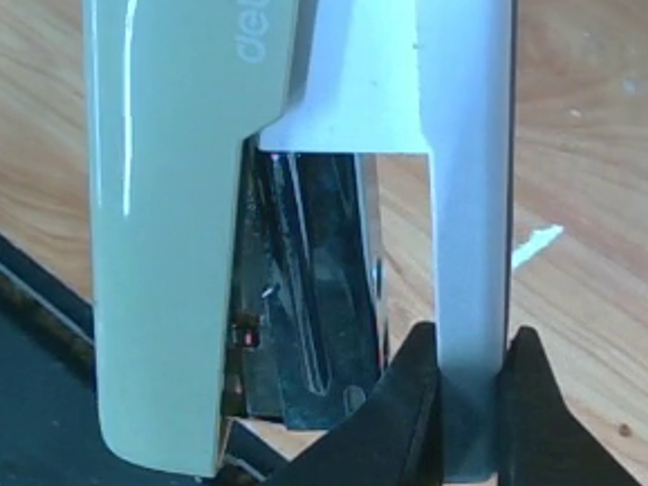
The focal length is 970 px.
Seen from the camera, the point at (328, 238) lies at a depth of 121 millimetres.
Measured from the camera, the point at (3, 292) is 433 millimetres away.
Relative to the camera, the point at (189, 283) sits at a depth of 117 millimetres.
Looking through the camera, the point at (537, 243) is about 252 millimetres away.
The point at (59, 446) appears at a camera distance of 421 millimetres.
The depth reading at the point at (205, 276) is 116 millimetres.
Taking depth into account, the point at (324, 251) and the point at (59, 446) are 327 millimetres apart.
